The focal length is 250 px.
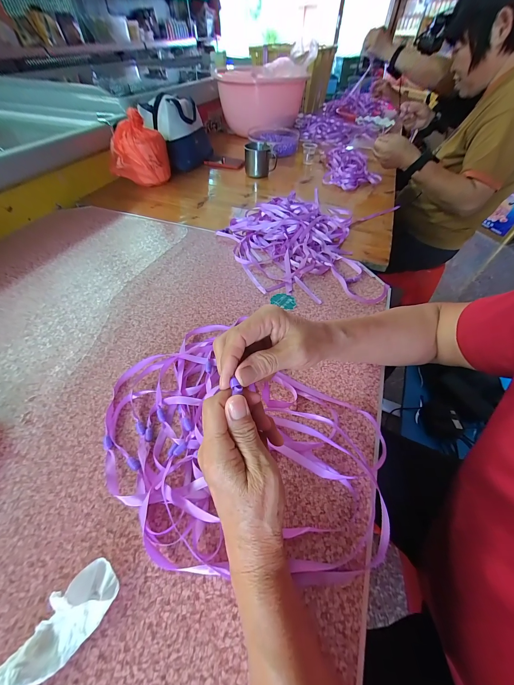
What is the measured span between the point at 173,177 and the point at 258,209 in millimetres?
367

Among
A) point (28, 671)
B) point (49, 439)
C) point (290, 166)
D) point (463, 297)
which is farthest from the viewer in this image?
point (463, 297)

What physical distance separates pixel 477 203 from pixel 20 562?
1.10m

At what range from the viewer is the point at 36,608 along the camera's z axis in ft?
0.69

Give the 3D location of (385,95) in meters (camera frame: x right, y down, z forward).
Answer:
(0.612, -1.179, 1.176)

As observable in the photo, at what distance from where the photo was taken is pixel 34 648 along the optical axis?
188 mm

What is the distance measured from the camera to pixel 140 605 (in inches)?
8.34

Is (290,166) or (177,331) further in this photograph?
(290,166)

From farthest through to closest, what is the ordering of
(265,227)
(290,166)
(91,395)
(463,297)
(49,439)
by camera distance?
1. (463,297)
2. (290,166)
3. (265,227)
4. (91,395)
5. (49,439)

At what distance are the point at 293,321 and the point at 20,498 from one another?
33.5cm

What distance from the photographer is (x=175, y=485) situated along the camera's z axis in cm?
26.7

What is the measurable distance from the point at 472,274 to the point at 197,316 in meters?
2.08

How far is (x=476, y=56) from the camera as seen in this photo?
0.59 m

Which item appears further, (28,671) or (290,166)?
(290,166)

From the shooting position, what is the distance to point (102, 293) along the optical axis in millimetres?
453

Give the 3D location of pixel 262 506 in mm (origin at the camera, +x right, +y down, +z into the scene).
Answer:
(4, 118, 177)

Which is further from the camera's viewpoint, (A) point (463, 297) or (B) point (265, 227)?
(A) point (463, 297)

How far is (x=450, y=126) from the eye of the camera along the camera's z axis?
83.3 cm

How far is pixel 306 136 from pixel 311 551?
1272mm

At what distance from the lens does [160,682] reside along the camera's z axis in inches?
7.36

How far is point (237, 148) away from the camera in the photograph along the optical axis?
3.146 ft

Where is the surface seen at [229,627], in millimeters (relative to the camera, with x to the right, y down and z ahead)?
(-23, 236, 205)

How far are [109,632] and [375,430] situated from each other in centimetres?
31.4
